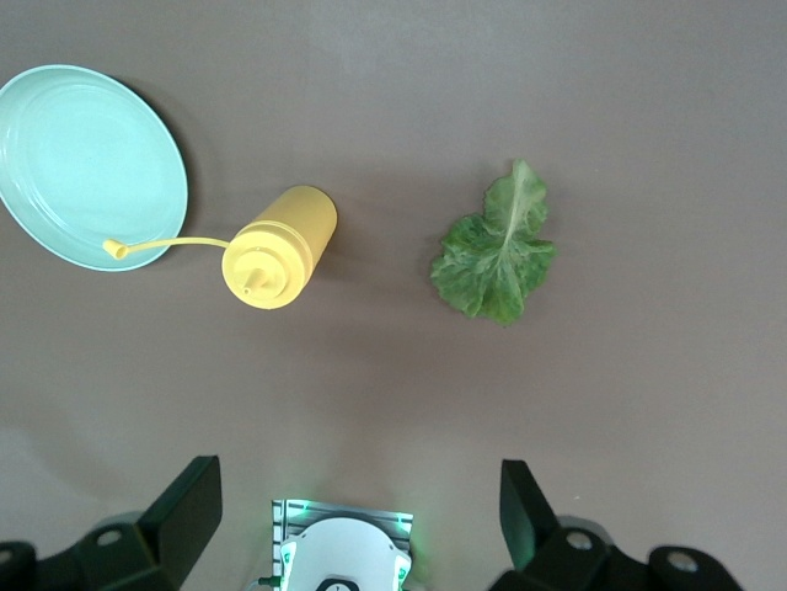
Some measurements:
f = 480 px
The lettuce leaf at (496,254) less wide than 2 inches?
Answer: no
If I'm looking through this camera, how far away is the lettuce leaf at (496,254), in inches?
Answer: 19.0 inches
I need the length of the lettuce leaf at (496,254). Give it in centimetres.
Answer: 15.4 centimetres
